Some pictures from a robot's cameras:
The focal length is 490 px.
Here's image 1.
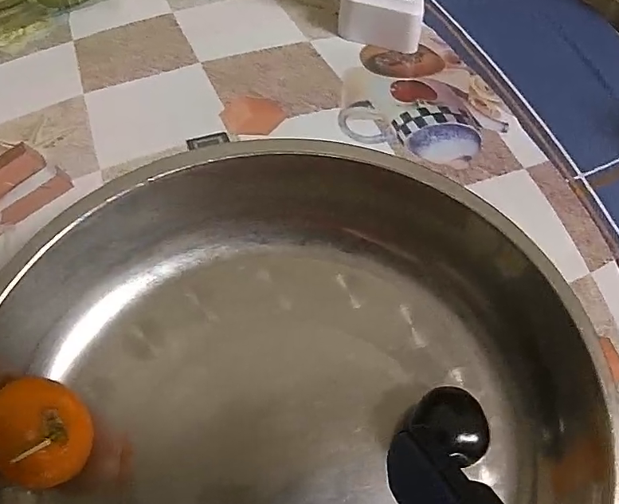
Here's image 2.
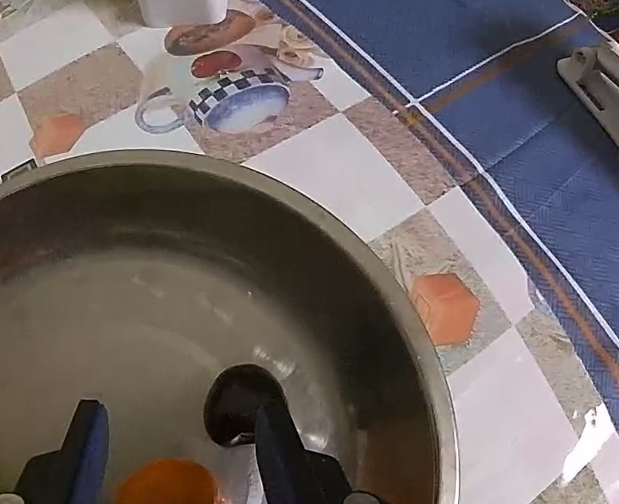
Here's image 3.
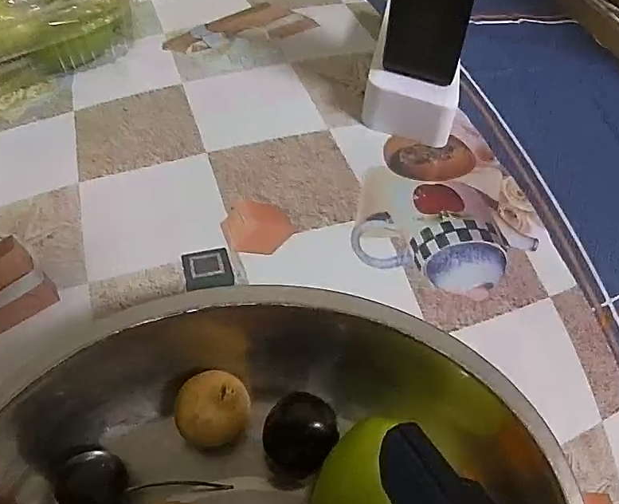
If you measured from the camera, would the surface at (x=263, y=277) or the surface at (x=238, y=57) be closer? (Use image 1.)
surface at (x=263, y=277)
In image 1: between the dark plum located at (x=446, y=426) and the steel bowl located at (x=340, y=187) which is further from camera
steel bowl
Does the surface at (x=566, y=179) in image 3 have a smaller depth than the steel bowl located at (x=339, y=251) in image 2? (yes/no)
No.
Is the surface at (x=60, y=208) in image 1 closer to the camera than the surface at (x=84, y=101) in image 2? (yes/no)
Yes.
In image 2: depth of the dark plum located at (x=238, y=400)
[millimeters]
149
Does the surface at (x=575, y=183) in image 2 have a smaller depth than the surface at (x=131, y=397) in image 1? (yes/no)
No.
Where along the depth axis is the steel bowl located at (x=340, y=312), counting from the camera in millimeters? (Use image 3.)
162
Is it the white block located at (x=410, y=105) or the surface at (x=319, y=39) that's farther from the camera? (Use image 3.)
surface at (x=319, y=39)
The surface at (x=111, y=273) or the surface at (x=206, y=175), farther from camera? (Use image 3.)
surface at (x=206, y=175)
